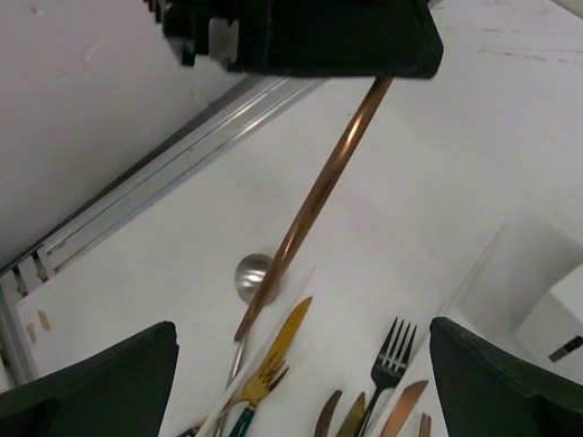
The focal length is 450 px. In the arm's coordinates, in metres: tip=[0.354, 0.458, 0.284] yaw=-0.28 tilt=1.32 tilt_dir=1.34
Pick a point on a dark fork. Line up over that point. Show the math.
Dark fork: pixel (389, 359)
Spot straight below the gripper: (373, 420)
Offset right in the image ≈ 0.017 m
Offset up in the image ≈ 0.051 m
Image right, in the arm's axes = (cos(yaw), sin(yaw)) = (cos(-0.28), sin(-0.28)) = (0.961, -0.276)
Image up, in the arm's axes = (-sin(yaw), cos(yaw)) = (0.276, 0.961)
Move = offset right × image right + offset up × image up = 0.017 × (0.961, -0.276) + 0.051 × (0.276, 0.961) = (0.030, 0.044) m
Target = tip + move = (0.354, 0.458) + (0.030, 0.044) = (0.384, 0.502) m
Length of the move = √(0.030² + 0.044²) = 0.053 m
Lined up already (within 0.02 m)? 0.053 ≥ 0.02, so no
